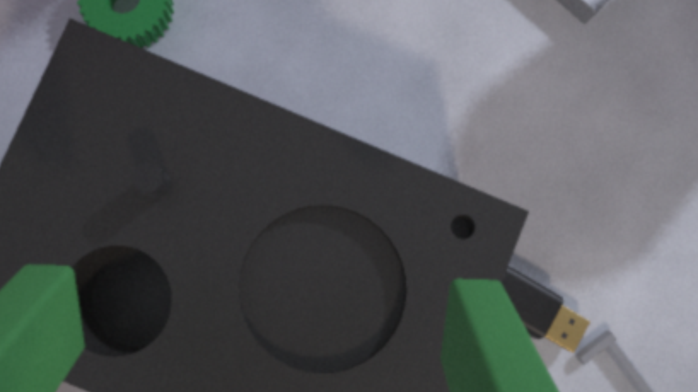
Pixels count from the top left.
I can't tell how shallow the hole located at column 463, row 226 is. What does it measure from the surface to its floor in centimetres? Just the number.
0.6
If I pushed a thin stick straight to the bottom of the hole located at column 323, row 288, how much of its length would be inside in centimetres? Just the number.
0.4
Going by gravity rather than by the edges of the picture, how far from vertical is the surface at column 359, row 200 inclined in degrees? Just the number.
89
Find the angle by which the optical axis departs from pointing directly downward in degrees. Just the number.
10
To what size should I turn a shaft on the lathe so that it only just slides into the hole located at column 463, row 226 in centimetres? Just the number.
0.6
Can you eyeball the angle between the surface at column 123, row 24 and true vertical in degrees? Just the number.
90
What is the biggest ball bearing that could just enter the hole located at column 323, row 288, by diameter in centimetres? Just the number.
4.2
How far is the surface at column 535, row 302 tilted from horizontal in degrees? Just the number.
0
